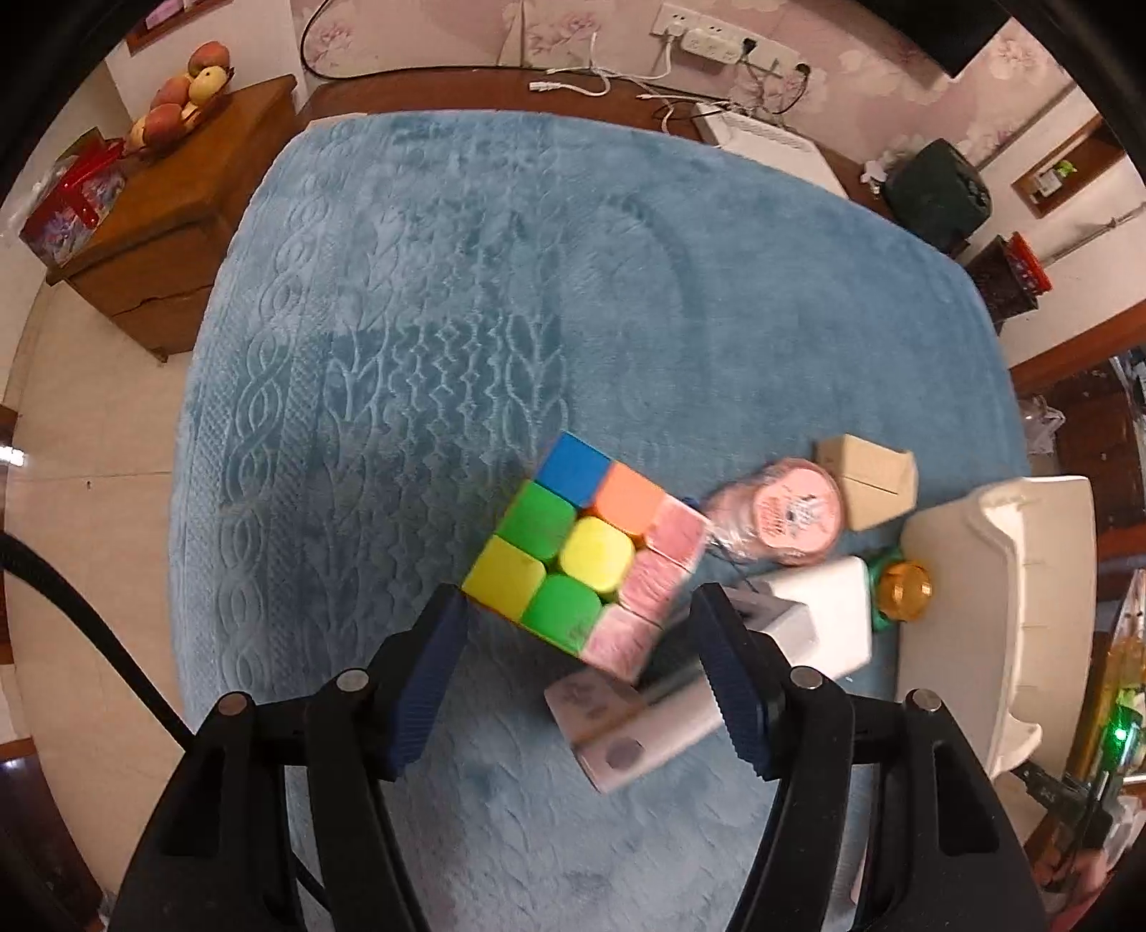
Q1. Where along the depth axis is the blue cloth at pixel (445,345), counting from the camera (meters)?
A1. Around 0.174 meters

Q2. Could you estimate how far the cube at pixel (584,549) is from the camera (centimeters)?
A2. Around 11.8 centimeters

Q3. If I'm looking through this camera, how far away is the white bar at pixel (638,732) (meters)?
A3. Around 0.111 meters

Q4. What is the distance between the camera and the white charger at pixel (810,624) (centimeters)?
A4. Around 12.8 centimeters

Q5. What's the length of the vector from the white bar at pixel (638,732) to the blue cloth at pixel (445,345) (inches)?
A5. Around 6.4 inches

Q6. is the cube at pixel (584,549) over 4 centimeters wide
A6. No

